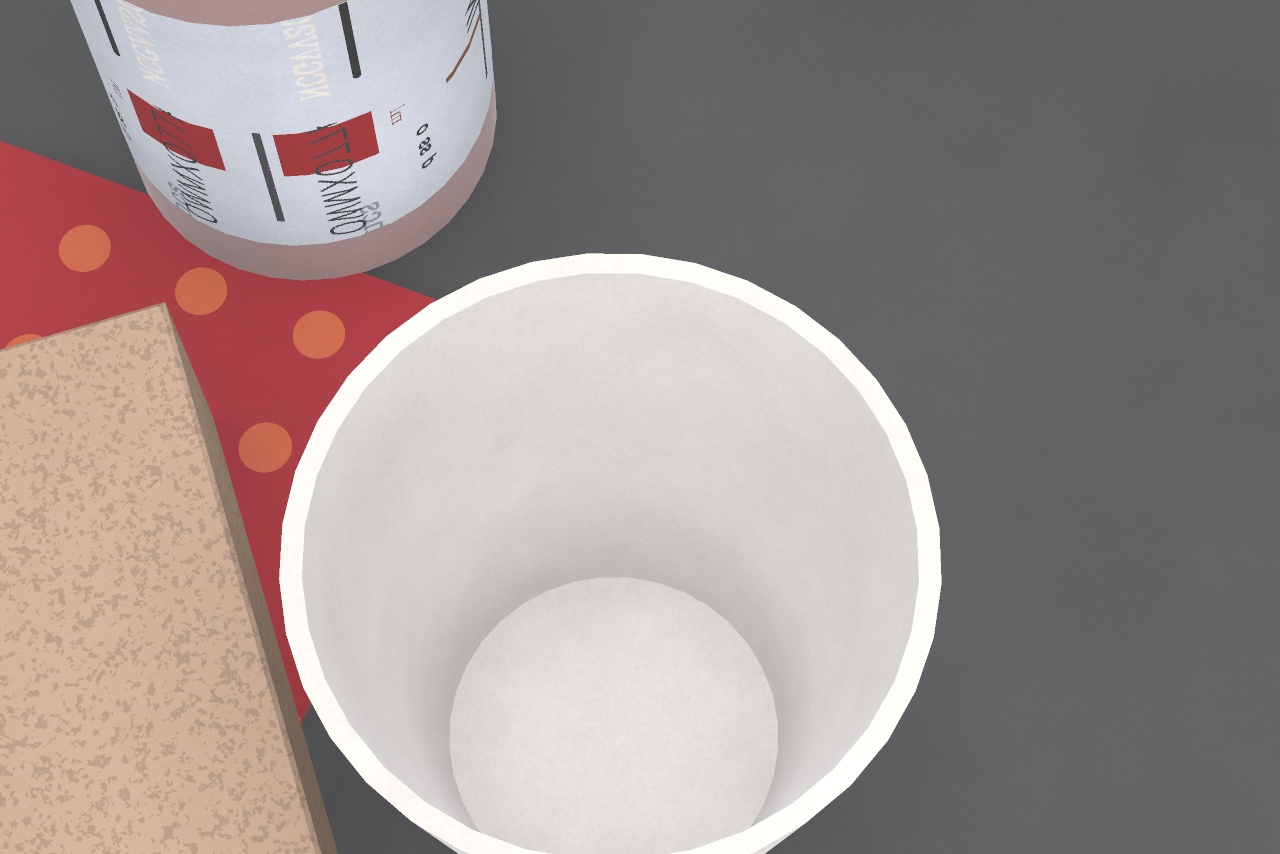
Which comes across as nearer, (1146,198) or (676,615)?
(676,615)

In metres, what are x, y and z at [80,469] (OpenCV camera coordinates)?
(-0.086, 0.007, 0.391)

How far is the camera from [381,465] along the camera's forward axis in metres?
0.361

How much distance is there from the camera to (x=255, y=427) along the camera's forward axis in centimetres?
44.8

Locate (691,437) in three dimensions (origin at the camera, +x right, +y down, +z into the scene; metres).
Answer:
(0.008, 0.002, 0.388)

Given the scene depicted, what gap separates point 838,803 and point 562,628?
0.182 ft

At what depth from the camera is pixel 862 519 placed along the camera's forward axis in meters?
0.361

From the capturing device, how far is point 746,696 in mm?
430

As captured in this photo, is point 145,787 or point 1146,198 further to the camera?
point 1146,198

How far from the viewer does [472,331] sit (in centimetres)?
35.5

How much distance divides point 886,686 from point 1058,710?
0.106m

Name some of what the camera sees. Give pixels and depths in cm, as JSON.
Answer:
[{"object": "cup", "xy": [610, 563], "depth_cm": 43.2}]

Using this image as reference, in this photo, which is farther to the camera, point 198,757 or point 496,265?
point 496,265

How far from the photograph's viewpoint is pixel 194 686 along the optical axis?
14.89 inches

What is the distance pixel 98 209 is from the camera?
464 millimetres

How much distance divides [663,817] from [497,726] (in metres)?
0.032

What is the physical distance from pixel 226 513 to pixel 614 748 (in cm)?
7.9

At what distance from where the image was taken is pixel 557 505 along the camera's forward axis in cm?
41.0
